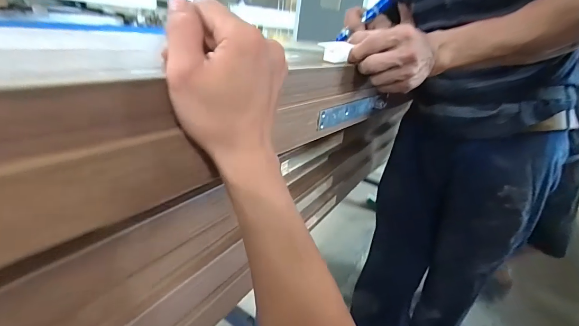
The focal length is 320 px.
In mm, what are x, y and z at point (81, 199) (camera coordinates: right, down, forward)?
(-120, 21, 189)

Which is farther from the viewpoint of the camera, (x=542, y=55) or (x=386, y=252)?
(x=386, y=252)

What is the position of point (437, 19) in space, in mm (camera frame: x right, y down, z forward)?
(283, -275, 617)

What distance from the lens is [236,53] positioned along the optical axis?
8.26 inches

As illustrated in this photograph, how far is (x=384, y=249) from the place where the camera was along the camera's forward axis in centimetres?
80.7

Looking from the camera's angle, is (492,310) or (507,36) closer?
(507,36)

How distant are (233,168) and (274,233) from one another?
0.187 feet

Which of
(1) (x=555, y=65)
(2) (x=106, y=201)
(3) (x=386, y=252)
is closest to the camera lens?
(2) (x=106, y=201)

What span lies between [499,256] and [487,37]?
0.45 metres

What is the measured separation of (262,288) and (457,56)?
420 millimetres

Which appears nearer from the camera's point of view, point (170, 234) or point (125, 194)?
point (125, 194)

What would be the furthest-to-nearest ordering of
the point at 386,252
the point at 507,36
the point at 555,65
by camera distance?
the point at 386,252
the point at 555,65
the point at 507,36

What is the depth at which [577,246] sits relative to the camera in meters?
1.70

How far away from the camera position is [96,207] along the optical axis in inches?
7.73

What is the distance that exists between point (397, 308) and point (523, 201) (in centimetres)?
41.5

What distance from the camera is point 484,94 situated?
596 mm

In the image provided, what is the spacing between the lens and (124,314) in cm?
33.6

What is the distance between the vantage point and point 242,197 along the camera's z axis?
9.32 inches

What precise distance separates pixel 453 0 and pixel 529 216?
1.387ft

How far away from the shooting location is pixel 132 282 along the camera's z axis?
33.2cm

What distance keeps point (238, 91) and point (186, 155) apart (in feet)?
0.22

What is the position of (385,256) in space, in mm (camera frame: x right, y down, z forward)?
(242, 237, 813)

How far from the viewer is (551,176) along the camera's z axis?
58.1 centimetres
